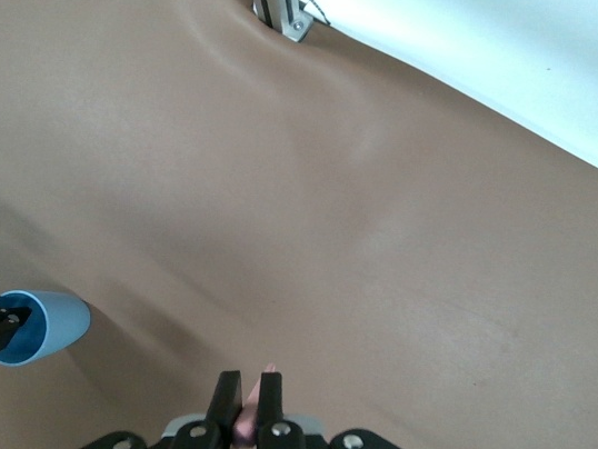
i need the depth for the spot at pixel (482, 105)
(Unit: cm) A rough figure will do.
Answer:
roughly 52cm
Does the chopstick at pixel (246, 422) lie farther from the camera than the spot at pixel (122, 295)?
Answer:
no
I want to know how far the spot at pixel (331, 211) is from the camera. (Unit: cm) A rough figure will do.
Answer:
roughly 52cm
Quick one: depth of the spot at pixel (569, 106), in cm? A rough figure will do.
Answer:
roughly 51cm
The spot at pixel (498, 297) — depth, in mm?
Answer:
roughly 494mm
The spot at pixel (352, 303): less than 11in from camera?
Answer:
no
